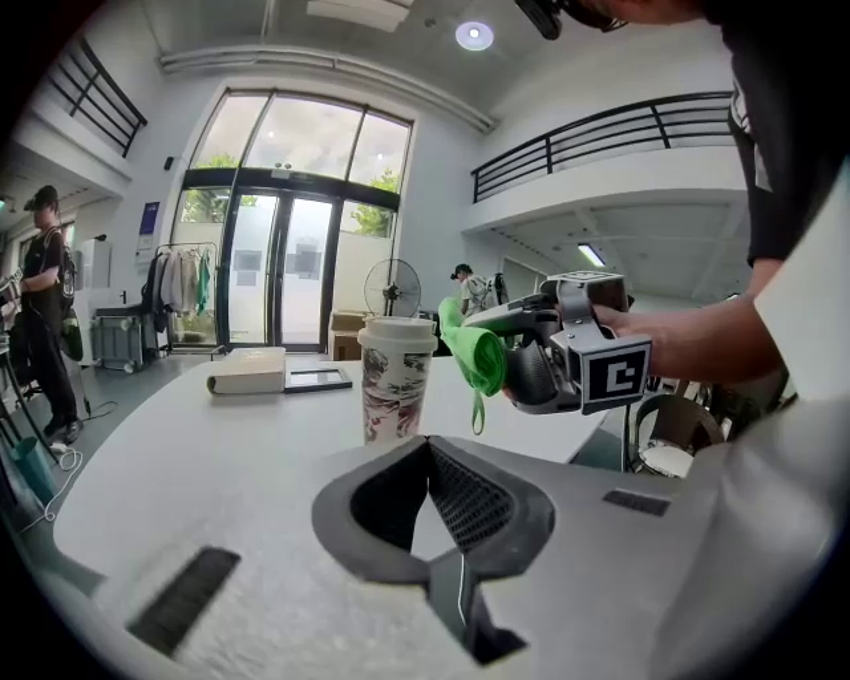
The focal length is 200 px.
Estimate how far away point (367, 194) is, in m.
2.737
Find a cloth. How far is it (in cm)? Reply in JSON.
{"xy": [476, 351], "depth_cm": 17.4}
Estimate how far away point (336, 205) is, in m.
2.580
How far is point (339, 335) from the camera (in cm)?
226.3
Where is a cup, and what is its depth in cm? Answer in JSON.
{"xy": [396, 345], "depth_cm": 18.6}
